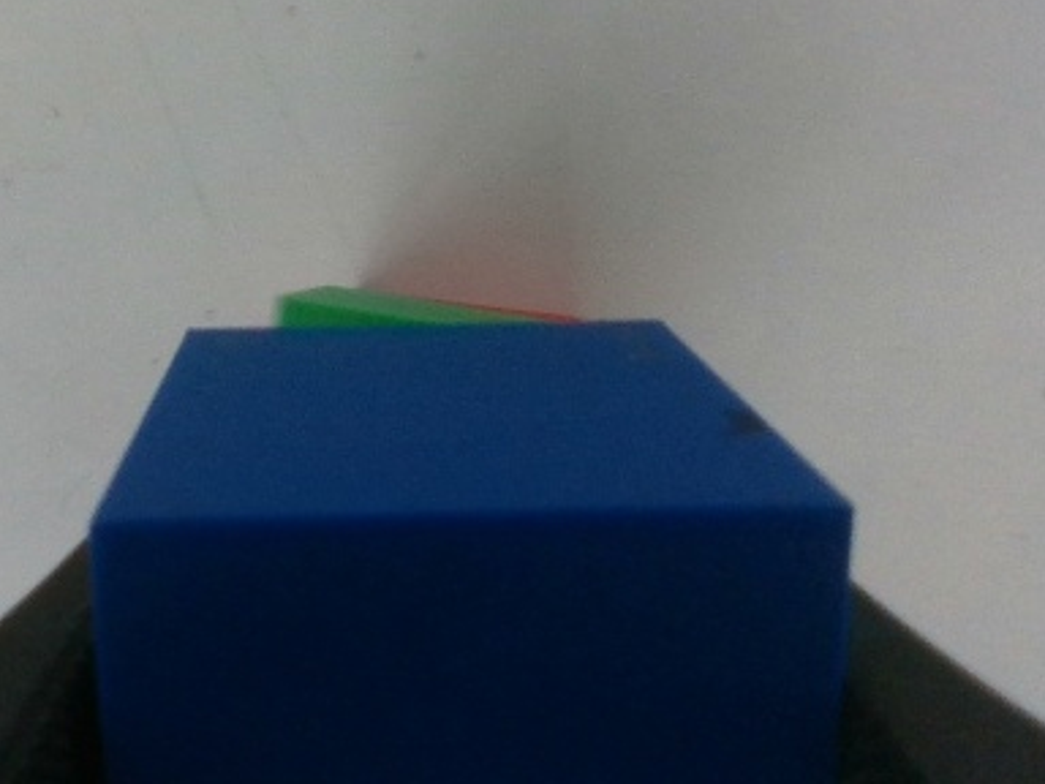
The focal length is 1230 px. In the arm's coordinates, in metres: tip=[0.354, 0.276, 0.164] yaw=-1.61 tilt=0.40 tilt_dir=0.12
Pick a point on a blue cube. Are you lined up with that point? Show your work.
Blue cube: pixel (469, 543)
Where the gripper would land: (428, 632)
Gap right in the picture: about 0.005 m
Gap up in the picture: about 0.012 m
Picture right, in the arm's axes = (cos(yaw), sin(yaw)) = (cos(-1.61), sin(-1.61)) = (-0.039, -0.999)
Picture up, in the arm's axes = (-sin(yaw), cos(yaw)) = (0.999, -0.039)
Move = gap right * picture right + gap up * picture up = 0.005 * (-0.039, -0.999) + 0.012 * (0.999, -0.039) = (0.012, -0.005) m
New position = tip + move = (0.354, 0.276) + (0.012, -0.005) = (0.366, 0.271) m
Distance to move = sqrt(0.012^2 + (-0.005)^2) = 0.013 m
Lined up (within 0.02 m)? 0.013 < 0.02, so yes
